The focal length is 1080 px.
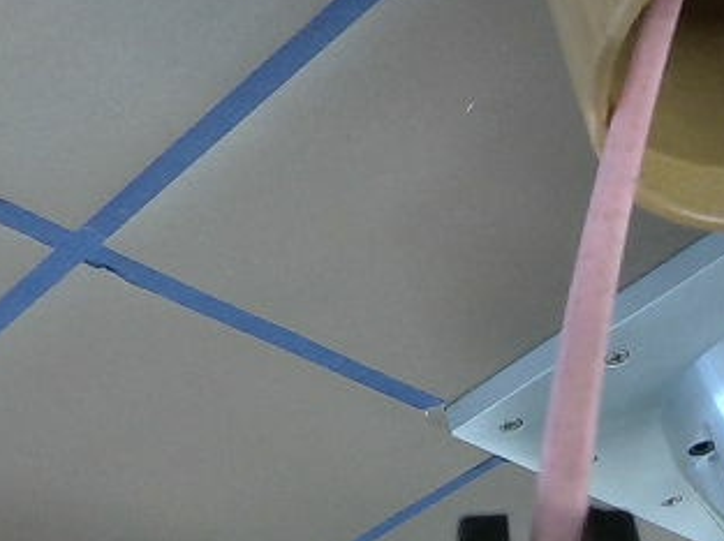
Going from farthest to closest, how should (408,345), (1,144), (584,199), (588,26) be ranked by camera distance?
(408,345) > (584,199) > (1,144) > (588,26)

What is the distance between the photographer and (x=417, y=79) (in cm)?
33.6

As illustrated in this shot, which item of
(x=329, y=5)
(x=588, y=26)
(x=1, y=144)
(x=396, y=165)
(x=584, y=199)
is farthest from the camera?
(x=584, y=199)

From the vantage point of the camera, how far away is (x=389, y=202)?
14.90 inches

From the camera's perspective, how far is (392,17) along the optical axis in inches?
12.44

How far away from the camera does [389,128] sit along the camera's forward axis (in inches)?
13.80

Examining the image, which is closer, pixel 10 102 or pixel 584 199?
pixel 10 102

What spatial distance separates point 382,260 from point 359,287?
0.017 metres

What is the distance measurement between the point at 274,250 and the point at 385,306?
5.8cm

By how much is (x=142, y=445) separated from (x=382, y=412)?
4.06 inches

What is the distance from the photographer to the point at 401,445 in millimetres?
508

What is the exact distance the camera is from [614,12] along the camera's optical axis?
17.2 cm

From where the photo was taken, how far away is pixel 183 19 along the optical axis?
30.7 cm

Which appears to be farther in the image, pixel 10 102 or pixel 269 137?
pixel 269 137

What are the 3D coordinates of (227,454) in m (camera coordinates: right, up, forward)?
(-0.059, -0.081, 0.492)

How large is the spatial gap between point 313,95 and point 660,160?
0.522ft

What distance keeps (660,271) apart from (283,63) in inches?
7.59

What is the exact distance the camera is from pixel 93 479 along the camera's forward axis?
48.9cm

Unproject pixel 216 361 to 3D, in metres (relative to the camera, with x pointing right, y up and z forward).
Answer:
(-0.057, -0.036, 0.436)

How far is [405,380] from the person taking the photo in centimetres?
46.8

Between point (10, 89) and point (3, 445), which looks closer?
point (10, 89)

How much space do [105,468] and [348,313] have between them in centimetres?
13.8

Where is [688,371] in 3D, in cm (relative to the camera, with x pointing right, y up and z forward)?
(14.5, -4.5, 47.3)
